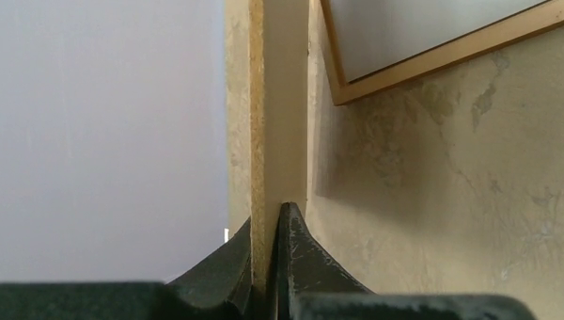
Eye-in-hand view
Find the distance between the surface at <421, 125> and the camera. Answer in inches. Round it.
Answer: ~15 in
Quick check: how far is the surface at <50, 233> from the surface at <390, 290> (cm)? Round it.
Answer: ~48 cm
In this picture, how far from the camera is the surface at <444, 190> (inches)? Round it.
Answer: ~15 in
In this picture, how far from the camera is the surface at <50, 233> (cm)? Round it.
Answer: ~60 cm
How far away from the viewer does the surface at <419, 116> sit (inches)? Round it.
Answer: ~15 in
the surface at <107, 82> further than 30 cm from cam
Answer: Yes
